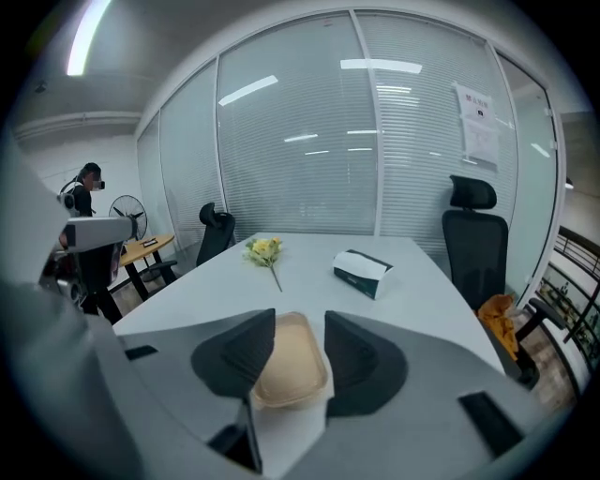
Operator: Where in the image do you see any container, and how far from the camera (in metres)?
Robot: (x=289, y=370), 0.196 m
